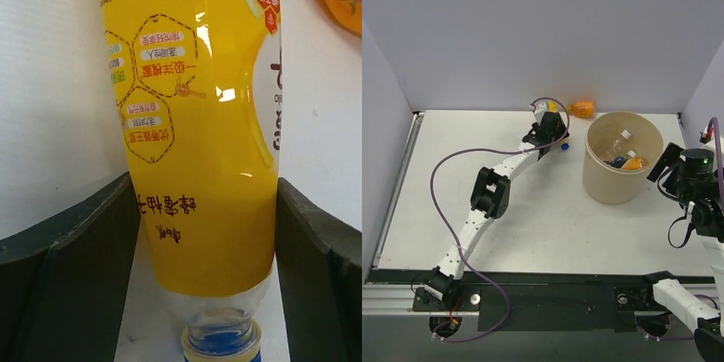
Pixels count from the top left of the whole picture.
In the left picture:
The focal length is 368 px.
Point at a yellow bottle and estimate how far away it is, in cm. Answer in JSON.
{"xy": [202, 101], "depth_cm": 10.6}
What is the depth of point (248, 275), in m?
0.12
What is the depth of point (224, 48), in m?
0.10
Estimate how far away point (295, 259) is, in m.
0.10
